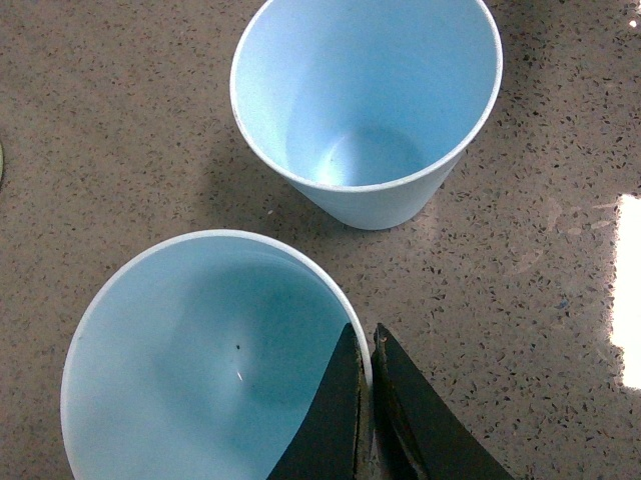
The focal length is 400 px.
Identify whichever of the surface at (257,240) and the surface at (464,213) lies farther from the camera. surface at (464,213)
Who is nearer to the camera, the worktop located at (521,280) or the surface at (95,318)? surface at (95,318)
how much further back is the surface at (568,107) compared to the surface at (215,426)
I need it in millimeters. 46
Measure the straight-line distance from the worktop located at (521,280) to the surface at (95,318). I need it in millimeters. 162
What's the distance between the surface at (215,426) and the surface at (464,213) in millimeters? 137
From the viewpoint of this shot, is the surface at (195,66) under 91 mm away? No
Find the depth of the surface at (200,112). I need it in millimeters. 219
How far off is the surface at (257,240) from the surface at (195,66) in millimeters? 175
